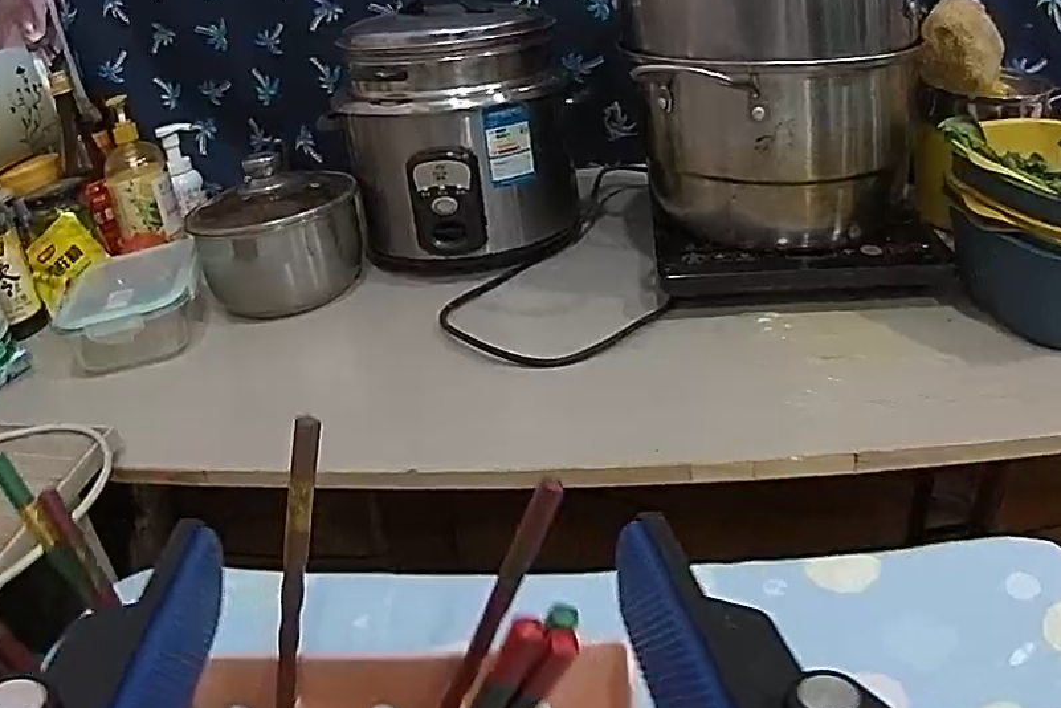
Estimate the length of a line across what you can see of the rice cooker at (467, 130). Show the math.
Physical size ≈ 21.9 cm
Endpoints: (348, 142), (563, 122)
Size in the image = √((563 − 348)² + (142 − 122)²) = 216 px
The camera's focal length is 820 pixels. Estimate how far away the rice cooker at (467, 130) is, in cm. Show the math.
Depth = focal length × physical size ÷ size in the image = 820 × 21.9 ÷ 216 = 83.1 cm
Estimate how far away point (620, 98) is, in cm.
99.7
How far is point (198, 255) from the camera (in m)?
0.846
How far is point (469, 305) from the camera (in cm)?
78.5
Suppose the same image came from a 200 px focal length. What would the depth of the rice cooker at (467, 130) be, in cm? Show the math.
Depth = focal length × physical size ÷ size in the image = 200 × 21.9 ÷ 216 = 20.3 cm
